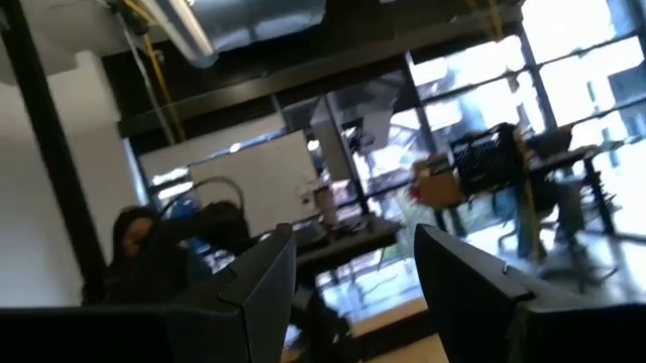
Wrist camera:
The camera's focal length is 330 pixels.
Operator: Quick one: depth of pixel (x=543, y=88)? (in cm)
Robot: The camera is separated from pixel (x=543, y=88) by 398.0 cm.
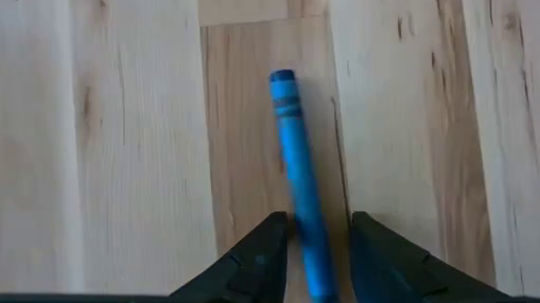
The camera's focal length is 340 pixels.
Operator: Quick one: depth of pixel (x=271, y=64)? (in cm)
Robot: The camera is separated from pixel (x=271, y=64) by 10.0 cm.
